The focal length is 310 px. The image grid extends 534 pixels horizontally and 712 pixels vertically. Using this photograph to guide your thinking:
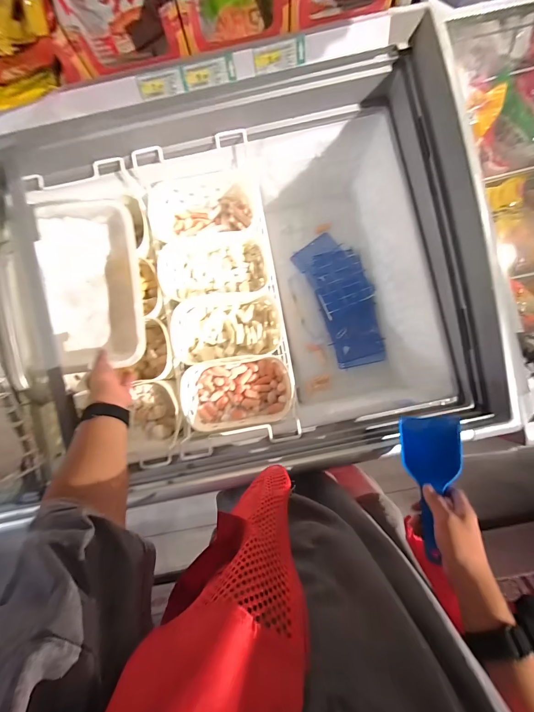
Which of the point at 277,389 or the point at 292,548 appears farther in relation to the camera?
the point at 277,389

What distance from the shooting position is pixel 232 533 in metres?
0.36

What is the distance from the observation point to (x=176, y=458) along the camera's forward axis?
2.110 ft

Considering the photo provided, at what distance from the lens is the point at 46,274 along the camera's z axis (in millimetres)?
682

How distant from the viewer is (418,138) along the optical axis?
62.8cm

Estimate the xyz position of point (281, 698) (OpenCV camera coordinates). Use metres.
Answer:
(0.009, 0.217, 0.196)

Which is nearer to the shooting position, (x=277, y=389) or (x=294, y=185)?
(x=277, y=389)

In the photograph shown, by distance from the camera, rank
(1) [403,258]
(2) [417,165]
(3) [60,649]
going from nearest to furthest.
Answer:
1. (3) [60,649]
2. (2) [417,165]
3. (1) [403,258]

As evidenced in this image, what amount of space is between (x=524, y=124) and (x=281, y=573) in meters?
1.27

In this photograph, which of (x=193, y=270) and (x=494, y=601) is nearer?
(x=494, y=601)

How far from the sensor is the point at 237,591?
0.819 ft

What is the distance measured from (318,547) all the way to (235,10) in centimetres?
89.4

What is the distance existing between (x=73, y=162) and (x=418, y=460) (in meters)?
0.93

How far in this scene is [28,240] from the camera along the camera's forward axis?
0.64 m

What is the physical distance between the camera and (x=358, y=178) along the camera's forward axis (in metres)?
0.86

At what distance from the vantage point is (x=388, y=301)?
0.88 meters

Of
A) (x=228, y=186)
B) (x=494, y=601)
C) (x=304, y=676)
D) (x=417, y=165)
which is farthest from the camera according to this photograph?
(x=228, y=186)

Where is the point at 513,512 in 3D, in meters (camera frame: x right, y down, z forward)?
(1.241, 0.785, 1.558)

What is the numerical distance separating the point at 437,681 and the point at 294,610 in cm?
10.8

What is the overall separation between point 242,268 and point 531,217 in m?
0.85

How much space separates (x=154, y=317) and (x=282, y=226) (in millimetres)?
506

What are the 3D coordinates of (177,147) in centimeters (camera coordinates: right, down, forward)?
(-20.6, -47.8, 71.2)

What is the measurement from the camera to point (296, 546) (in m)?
0.39
